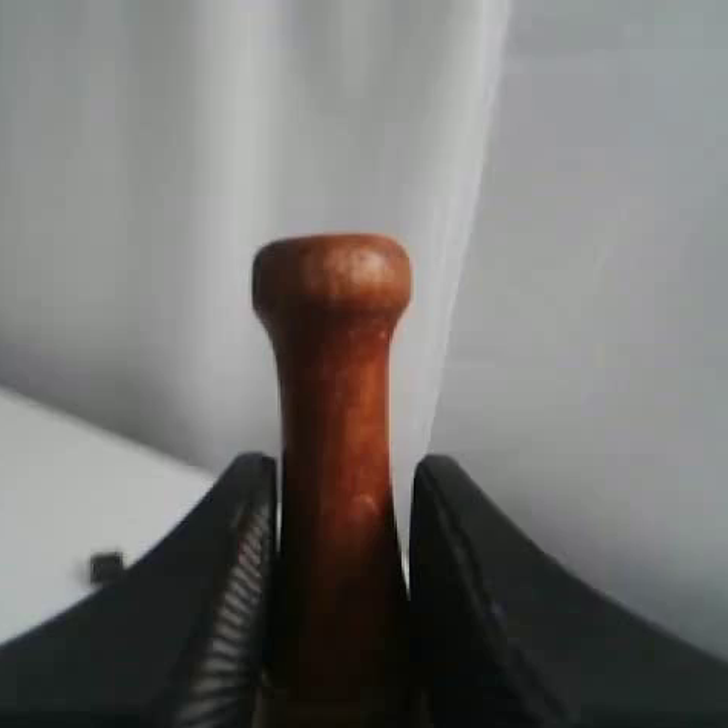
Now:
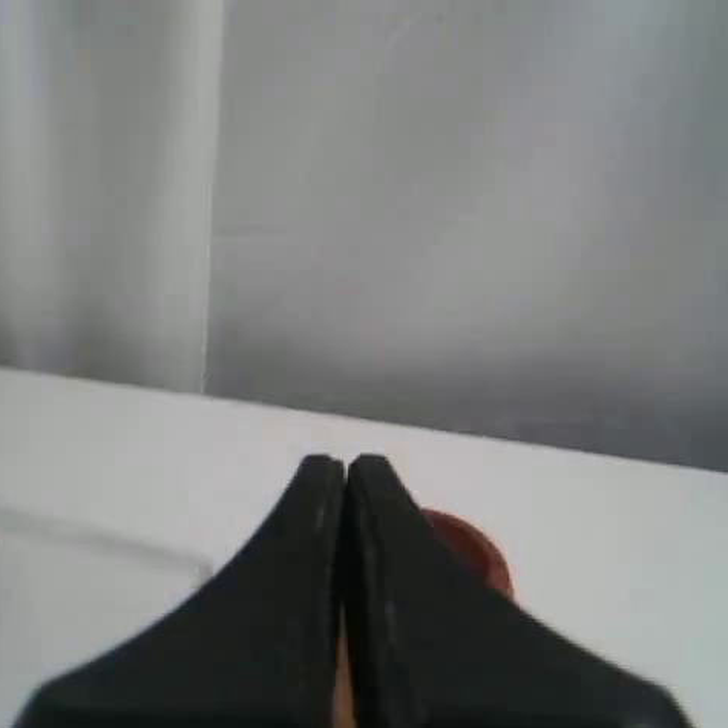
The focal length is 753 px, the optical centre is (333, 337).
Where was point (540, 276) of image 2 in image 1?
out of view
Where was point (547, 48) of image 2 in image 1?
out of view
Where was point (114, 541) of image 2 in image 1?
out of view
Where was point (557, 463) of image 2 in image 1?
out of view
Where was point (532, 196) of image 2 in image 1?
out of view
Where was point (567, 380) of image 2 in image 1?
out of view
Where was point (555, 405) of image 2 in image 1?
out of view
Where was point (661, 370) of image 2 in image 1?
out of view
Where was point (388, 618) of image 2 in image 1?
on the gripper
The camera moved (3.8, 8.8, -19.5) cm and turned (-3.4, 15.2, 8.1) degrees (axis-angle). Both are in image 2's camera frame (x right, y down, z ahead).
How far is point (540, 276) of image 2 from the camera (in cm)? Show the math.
Match in image 1: out of view, so can't triangulate
Depth ≈ 73.6 cm
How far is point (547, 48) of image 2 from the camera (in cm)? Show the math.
Match in image 1: out of view, so can't triangulate
Depth ≈ 66.9 cm
